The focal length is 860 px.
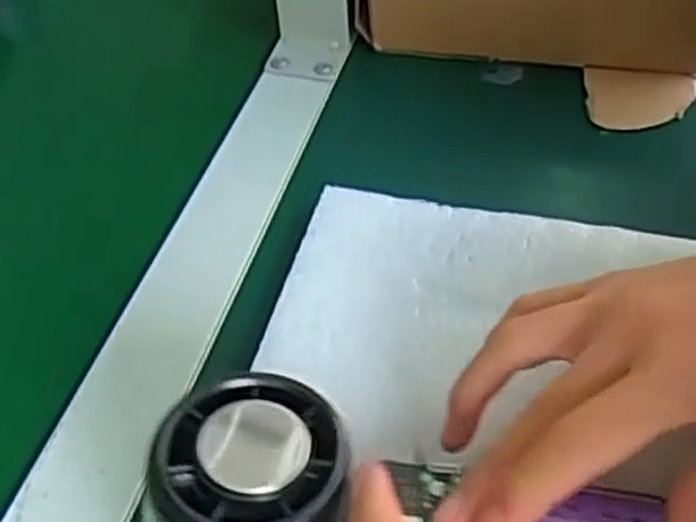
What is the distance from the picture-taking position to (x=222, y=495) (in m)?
0.251

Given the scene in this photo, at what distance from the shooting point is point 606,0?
44.0cm

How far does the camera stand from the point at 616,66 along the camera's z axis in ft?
1.550

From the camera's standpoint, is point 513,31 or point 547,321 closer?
point 547,321

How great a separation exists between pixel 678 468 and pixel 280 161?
0.855 feet

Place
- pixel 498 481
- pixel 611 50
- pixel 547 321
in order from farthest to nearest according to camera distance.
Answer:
pixel 611 50, pixel 547 321, pixel 498 481

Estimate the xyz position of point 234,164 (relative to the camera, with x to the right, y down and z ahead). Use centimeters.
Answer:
(-5.6, -5.1, 46.2)

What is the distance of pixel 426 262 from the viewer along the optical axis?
0.376 m

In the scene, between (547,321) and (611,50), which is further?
(611,50)

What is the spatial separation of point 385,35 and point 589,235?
7.02 inches

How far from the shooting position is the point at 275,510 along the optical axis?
0.251 metres

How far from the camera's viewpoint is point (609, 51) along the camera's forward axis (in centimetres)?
46.6

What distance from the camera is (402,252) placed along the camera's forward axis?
37.9 centimetres

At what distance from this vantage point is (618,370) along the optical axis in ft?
0.850

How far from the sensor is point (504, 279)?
369mm

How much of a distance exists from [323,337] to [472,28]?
211mm

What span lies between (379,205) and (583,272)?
9.8cm

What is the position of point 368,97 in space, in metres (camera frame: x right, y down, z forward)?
(0.012, -0.091, 0.479)

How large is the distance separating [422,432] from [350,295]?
0.227ft

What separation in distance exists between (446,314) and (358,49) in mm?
204

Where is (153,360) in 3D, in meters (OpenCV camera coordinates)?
(-0.074, 0.038, 0.368)

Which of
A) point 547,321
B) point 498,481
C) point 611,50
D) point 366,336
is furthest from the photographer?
point 611,50
